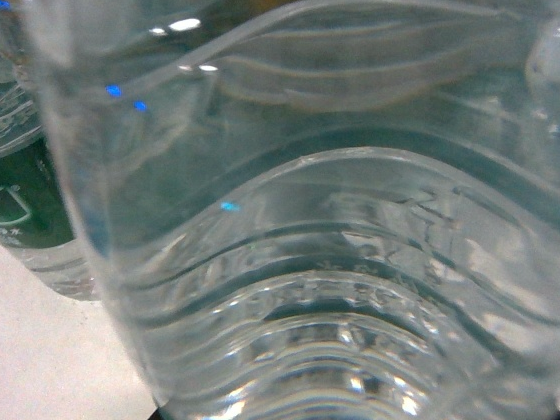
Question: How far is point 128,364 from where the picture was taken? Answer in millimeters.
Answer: 213mm

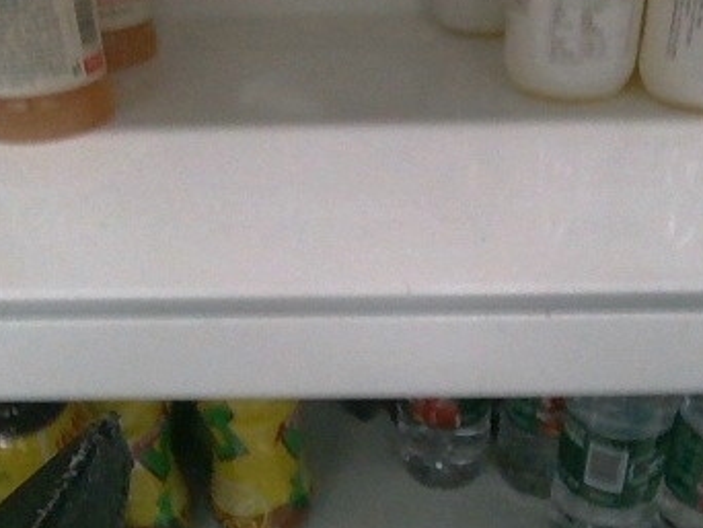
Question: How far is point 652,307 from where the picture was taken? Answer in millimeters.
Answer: 267mm

